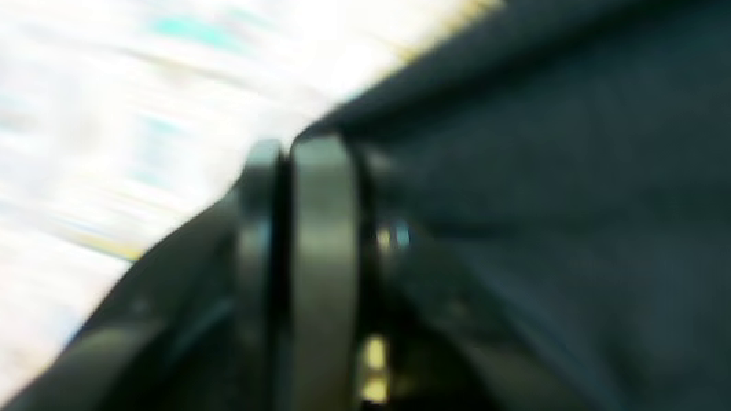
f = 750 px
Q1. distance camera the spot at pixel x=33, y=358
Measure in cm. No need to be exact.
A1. 27 centimetres

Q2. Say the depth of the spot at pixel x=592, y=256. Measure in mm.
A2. 224 millimetres

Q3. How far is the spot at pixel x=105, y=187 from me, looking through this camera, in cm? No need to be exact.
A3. 28 centimetres

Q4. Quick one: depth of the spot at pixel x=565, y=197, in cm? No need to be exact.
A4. 23 centimetres

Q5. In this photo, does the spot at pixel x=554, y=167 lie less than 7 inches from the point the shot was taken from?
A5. No

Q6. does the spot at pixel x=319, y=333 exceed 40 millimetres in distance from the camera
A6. Yes

